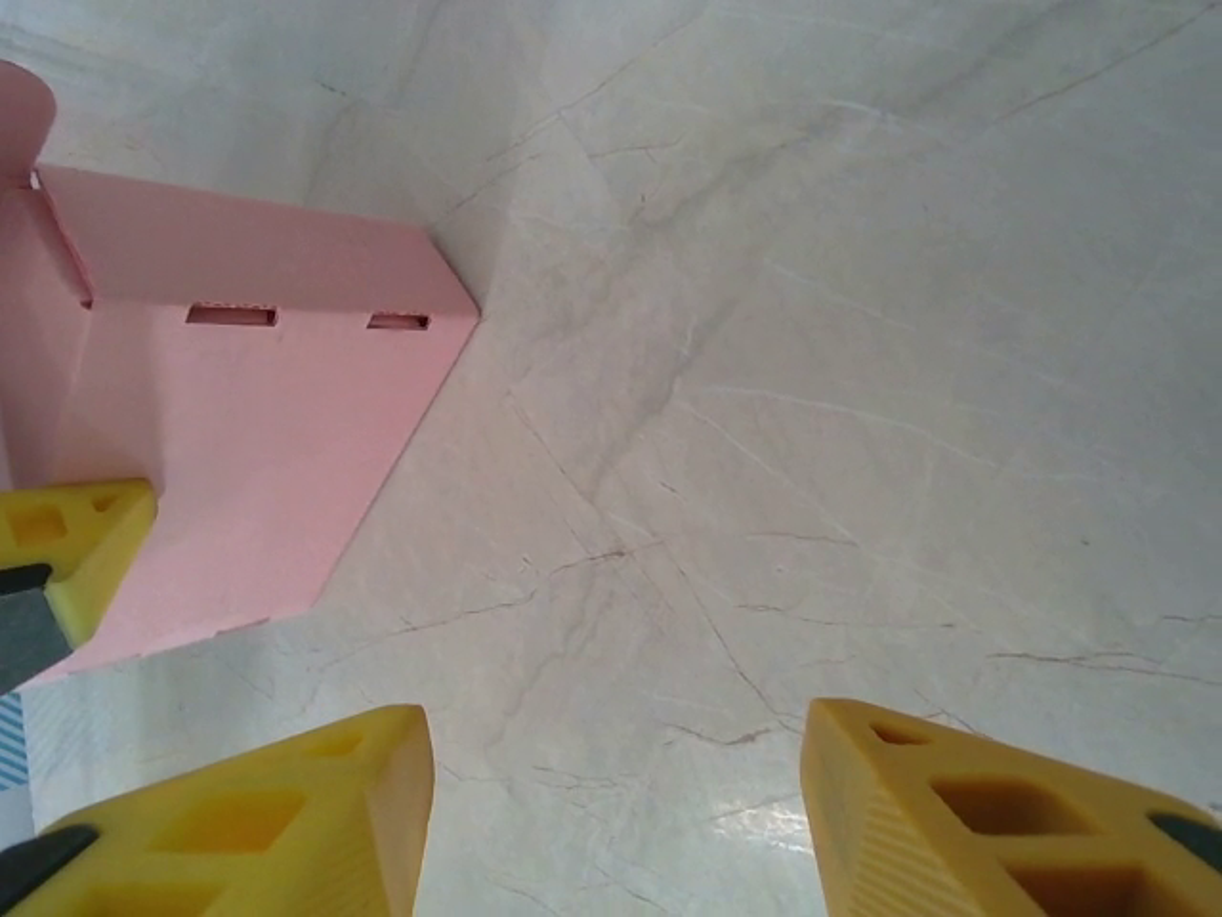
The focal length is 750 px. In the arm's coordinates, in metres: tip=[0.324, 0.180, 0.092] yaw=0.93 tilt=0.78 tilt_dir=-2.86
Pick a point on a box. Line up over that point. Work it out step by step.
Box: pixel (249, 421)
Where the gripper would land: (855, 620)
Gap right in the image ≈ -0.137 m
Gap up in the image ≈ 0.045 m
Image right, in the arm's axes = (cos(yaw), sin(yaw)) = (cos(0.93), sin(0.93)) = (0.598, 0.802)
Image up, in the arm's axes = (-sin(yaw), cos(yaw)) = (-0.802, 0.598)
Move = gap right × image right + gap up × image up = -0.137 × (0.598, 0.802) + 0.045 × (-0.802, 0.598) = (-0.118, -0.083) m
Target = tip + move = (0.324, 0.180) + (-0.118, -0.083) = (0.206, 0.097) m
Distance to move = √((-0.118)² + (-0.083)²) = 0.144 m
Lined up before moving (within 0.02 m)? 0.144 ≥ 0.02, so no
